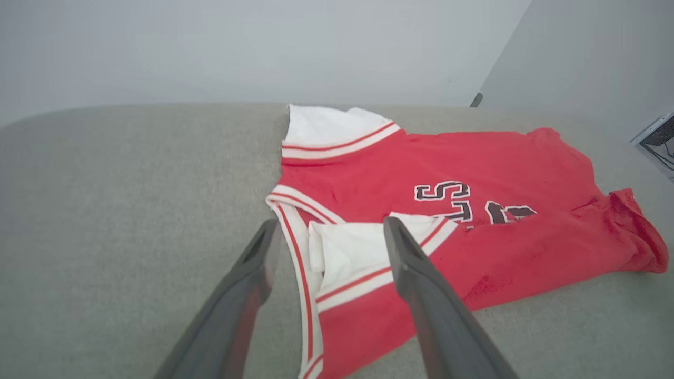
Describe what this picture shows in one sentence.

A red jersey with white and red striped trim and dark lettering lies partly folded on a grey-green surface, with two dark gripper fingers reaching in from the bottom.

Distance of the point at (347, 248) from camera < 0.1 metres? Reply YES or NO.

NO

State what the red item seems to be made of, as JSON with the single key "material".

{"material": "fabric"}

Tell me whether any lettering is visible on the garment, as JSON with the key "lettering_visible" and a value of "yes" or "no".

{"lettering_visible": "yes"}

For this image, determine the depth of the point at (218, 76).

0.492 metres

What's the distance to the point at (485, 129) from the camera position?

0.402 metres

